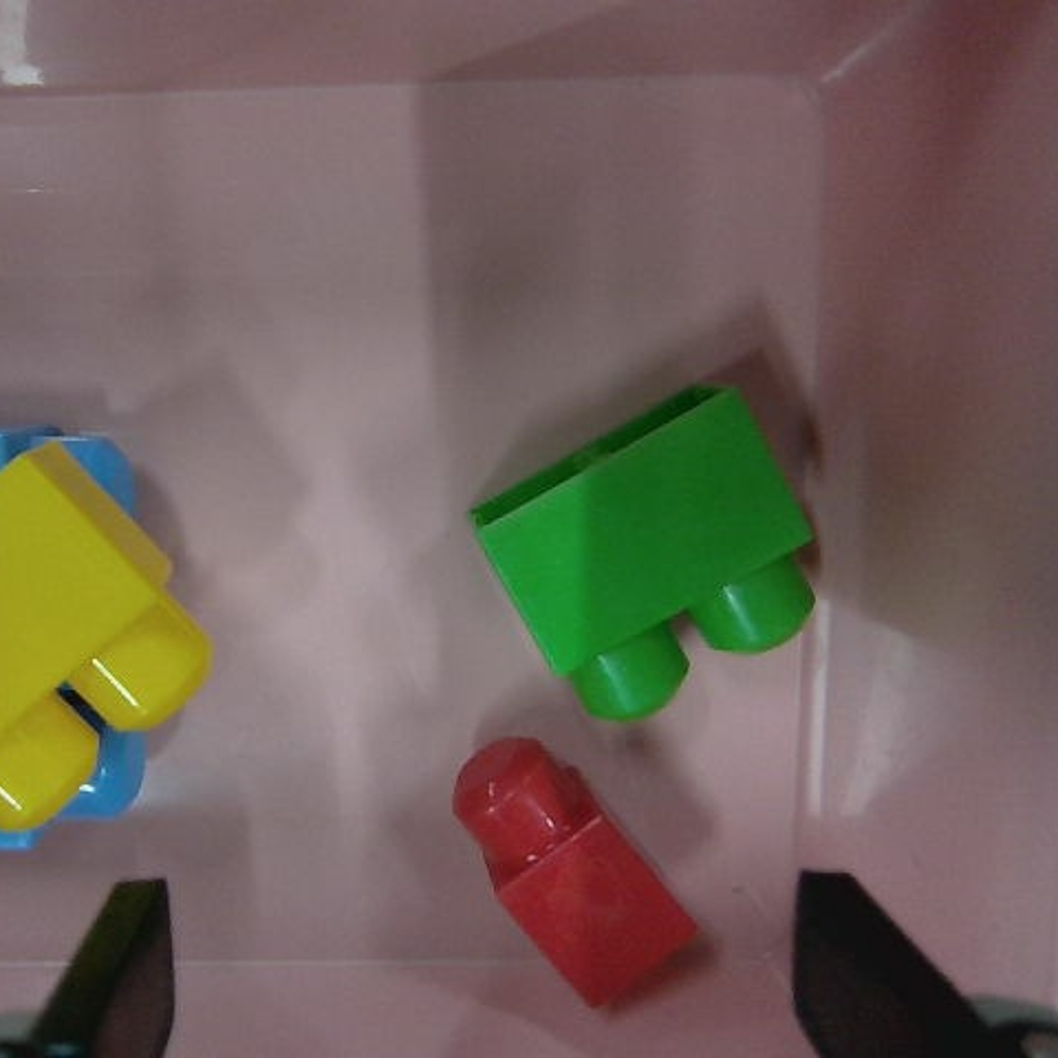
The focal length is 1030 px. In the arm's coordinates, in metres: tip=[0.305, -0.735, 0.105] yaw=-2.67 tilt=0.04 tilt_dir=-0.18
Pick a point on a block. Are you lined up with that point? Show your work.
Block: at (673, 516)
Going straight down, the gripper lands at: (461, 721)
Offset right in the image: about 0.045 m
Offset up in the image: about 0.055 m
Image right, in the arm's axes = (cos(yaw), sin(yaw)) = (cos(-2.67), sin(-2.67)) = (-0.891, -0.454)
Image up, in the arm's axes = (-sin(yaw), cos(yaw)) = (0.454, -0.891)
Move = offset right * image right + offset up * image up = 0.045 * (-0.891, -0.454) + 0.055 * (0.454, -0.891) = (-0.015, -0.069) m
Goal = tip + move = (0.305, -0.735) + (-0.015, -0.069) = (0.290, -0.804) m
Length of the move = sqrt((-0.015)^2 + (-0.069)^2) = 0.071 m
Lined up (within 0.02 m)? 0.071 >= 0.02, so no
